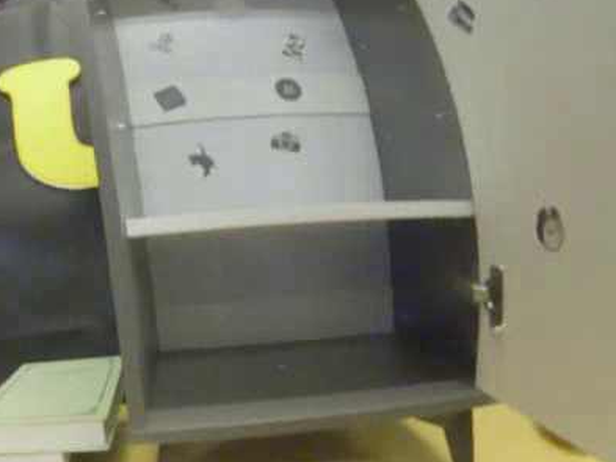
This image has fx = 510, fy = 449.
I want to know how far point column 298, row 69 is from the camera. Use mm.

776 millimeters

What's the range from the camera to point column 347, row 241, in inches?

29.2 inches

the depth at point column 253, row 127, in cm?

75.2 centimeters

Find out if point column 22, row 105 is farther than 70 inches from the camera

no

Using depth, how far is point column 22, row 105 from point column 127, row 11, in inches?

12.7 inches

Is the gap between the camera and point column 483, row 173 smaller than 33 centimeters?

no

